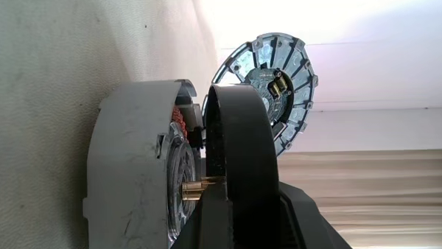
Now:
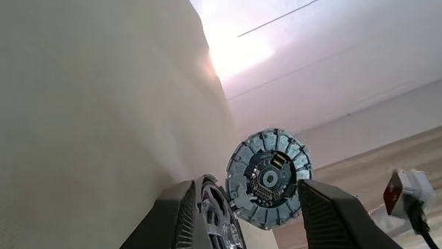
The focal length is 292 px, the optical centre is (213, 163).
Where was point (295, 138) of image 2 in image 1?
moved
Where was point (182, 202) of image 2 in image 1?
on the gripper
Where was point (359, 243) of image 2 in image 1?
on the gripper
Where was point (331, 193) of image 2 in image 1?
on the gripper
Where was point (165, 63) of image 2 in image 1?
out of view
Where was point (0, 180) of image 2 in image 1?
out of view
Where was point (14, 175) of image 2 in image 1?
out of view
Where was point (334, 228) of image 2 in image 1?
on the gripper
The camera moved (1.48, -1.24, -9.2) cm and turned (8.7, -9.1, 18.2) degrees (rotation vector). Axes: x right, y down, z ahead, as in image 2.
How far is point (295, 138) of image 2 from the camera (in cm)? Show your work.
Match in image 1: it moved, so can't triangulate
Depth ~ 23.6 cm
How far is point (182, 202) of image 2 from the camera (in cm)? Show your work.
Match in image 1: it moves with the camera, so can't triangulate
Depth ~ 8.3 cm
